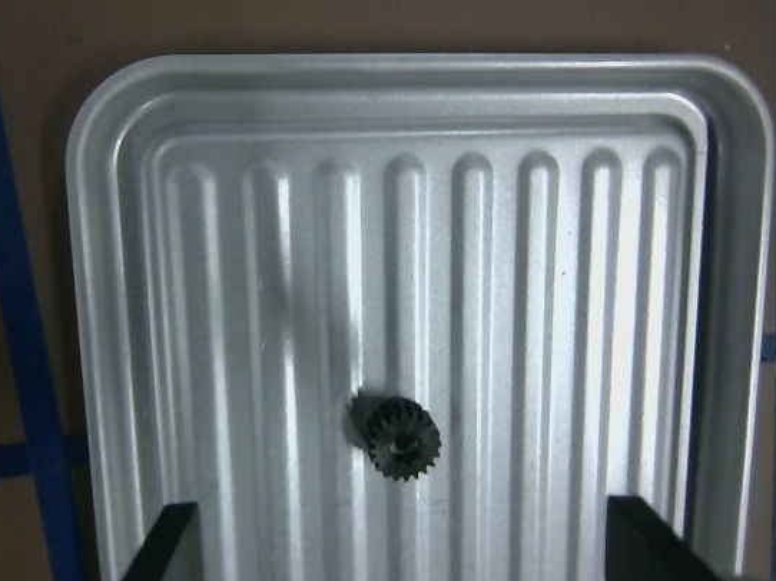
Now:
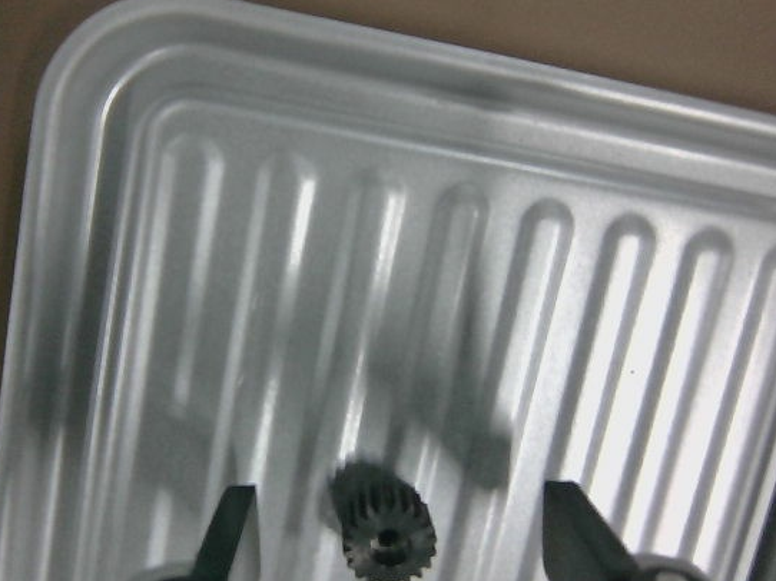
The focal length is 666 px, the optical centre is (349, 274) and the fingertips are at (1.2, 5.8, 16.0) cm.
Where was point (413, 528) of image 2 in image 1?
[420, 429]
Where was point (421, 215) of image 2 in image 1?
[374, 187]
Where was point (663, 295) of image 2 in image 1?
[573, 209]
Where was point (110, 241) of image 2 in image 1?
[140, 258]
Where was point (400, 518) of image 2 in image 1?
[408, 423]
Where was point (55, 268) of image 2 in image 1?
[103, 288]
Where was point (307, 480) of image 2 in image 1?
[330, 412]
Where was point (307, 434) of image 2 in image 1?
[323, 376]
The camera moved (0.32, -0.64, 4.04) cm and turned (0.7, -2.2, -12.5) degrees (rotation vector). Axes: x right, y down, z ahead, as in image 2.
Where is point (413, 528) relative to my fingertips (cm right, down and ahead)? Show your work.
In image 1: (420, 429)
Lens distortion: small
Corrected for the turn = (420, 429) rotated by (-0.7, 2.2, 12.5) degrees = (410, 453)
Disparity in y = 453 − 528 = -75 px
Pixels from centre = 453 − 274 = 179 px
Depth = (focal length × move down − pixels from centre × move ahead) ÷ disparity = (666 × (-0.64) − 179 × 4.04) ÷ (-75) = (-426.24 − 723.16) ÷ (-75) = -1149.4 ÷ (-75) = 15.3 cm
Right of the camera = (x − centre x) × depth ÷ focal length = (413 − 349) × 15.3 ÷ 666 = 1.5 cm
Down from the camera = (y − centre y) × depth ÷ focal length = (528 − 274) × 15.3 ÷ 666 = 5.8 cm
Offset = (right, down, depth) − fingertips = (1.5, 5.8, 15.3) − (1.2, 5.8, 16.0) = (0.3, 0.0, -0.7) cm
Would closing now pinch that exact spot? yes
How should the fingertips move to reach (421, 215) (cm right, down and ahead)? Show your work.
In image 1: (374, 187)
Lens distortion: small
Corrected for the turn = (374, 187) rotated by (-0.7, 2.2, 12.5) degrees = (417, 205)
Disparity in y = 205 − 215 = -10 px
Pixels from centre = 205 − 274 = -69 px
Depth = (focal length × move down − pixels from centre × move ahead) ÷ disparity = (666 × (-0.64) − (-69) × 4.04) ÷ (-10) = (-426.24 − (-278.76)) ÷ (-10) = -147.48 ÷ (-10) = 14.7 cm
Right of the camera = (x − centre x) × depth ÷ focal length = (421 − 349) × 14.7 ÷ 666 = 1.6 cm
Down from the camera = (y − centre y) × depth ÷ focal length = (215 − 274) × 14.7 ÷ 666 = -1.3 cm
Offset = (right, down, depth) − fingertips = (1.6, -1.3, 14.7) − (1.2, 5.8, 16.0) = (0.4, -7.1, -1.3) cm
Would closing now pinch that exact spot? no
